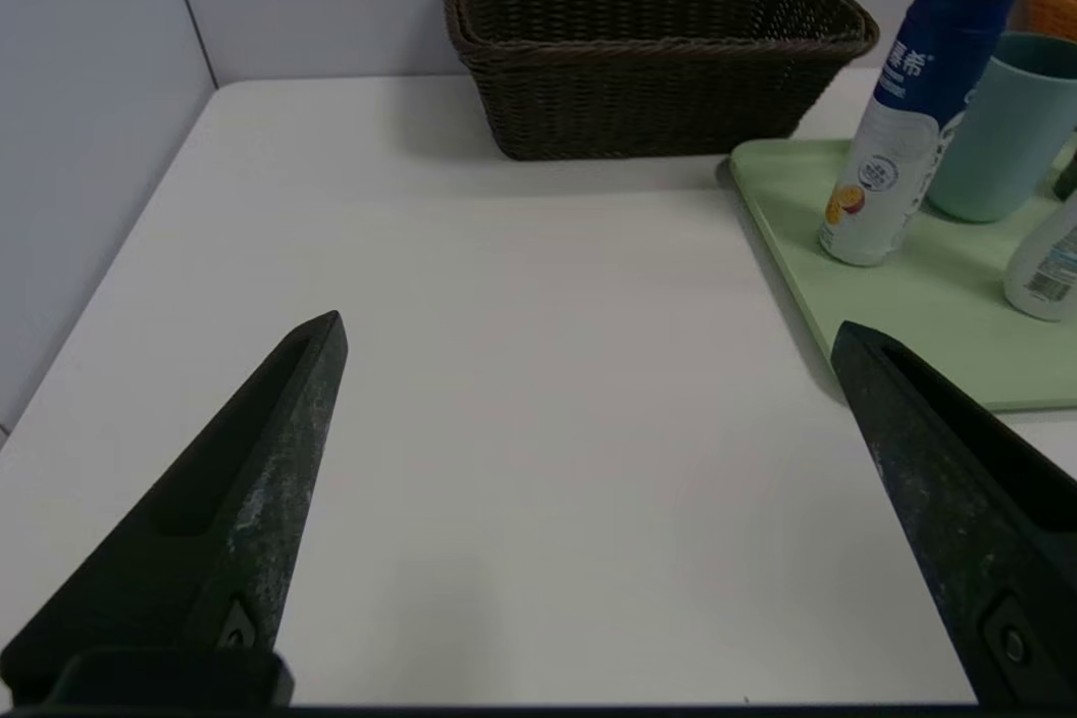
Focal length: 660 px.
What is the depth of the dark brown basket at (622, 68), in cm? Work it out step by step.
Actual span ≈ 25.2 cm
Edges: (470, 71), (836, 71)
Apparent span = 836 - 470 = 366 px
Depth = focal length · actual span / apparent span = 660 · 25.2 / 366 = 45.4 cm
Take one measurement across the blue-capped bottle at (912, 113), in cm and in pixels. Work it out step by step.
Actual span ≈ 4.7 cm
Edges: (873, 95), (953, 133)
Apparent span = √((953 - 873)² + (133 - 95)²) = 89 px
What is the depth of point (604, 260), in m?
0.425
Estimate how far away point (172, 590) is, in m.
0.068
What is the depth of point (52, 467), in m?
0.316
